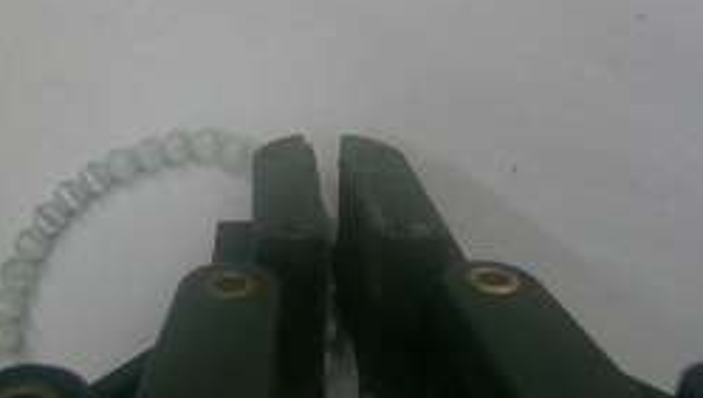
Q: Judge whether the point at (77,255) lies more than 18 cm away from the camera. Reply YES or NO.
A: NO
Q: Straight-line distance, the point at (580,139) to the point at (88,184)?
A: 9.2 cm
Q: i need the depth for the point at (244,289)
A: 7.0 cm
